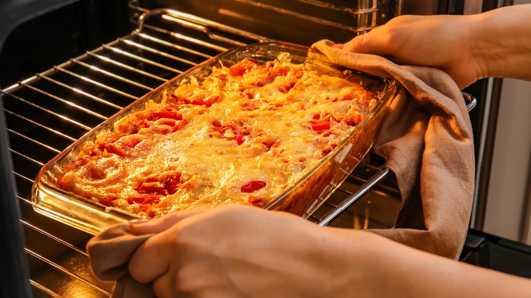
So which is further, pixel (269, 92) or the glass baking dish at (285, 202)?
Pixel (269, 92).
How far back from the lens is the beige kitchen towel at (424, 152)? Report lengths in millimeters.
932 mm.
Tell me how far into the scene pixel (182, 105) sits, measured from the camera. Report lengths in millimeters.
984 mm.
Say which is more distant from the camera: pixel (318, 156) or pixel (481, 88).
Pixel (481, 88).
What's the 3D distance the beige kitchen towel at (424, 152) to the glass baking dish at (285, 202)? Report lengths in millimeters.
156 mm.
